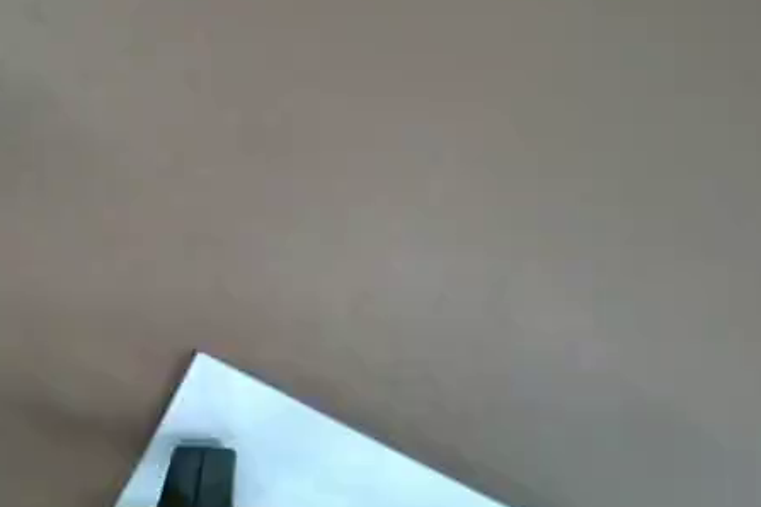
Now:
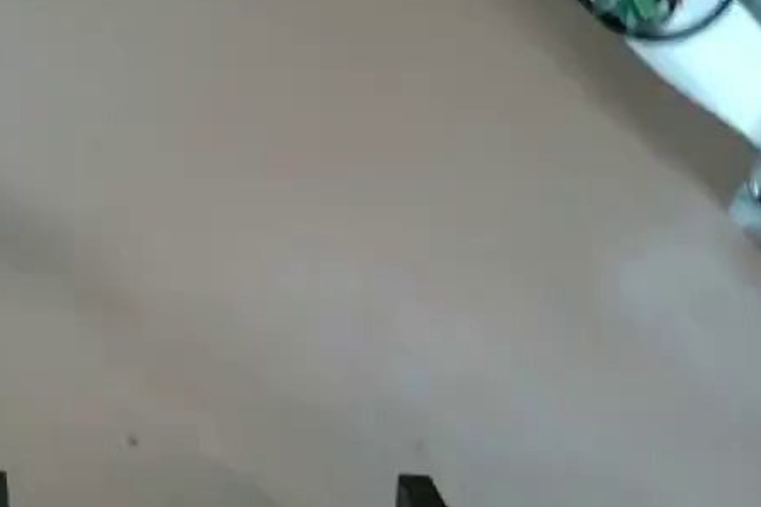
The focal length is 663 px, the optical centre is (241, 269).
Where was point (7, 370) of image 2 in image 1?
out of view
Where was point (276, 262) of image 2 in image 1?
out of view
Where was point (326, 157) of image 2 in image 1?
out of view
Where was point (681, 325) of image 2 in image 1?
out of view
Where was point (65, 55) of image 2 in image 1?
out of view
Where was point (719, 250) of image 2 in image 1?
out of view
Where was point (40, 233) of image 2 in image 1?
out of view
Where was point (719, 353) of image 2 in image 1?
out of view
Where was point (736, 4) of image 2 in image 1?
out of view
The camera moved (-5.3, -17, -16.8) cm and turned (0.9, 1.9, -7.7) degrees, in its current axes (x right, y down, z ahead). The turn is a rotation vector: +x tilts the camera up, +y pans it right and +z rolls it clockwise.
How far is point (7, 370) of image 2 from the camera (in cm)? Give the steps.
Match in image 1: out of view, so can't triangulate
Estimated depth: about 28.6 cm
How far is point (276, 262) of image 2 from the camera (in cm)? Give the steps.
Match in image 1: out of view, so can't triangulate
Estimated depth: about 30.6 cm
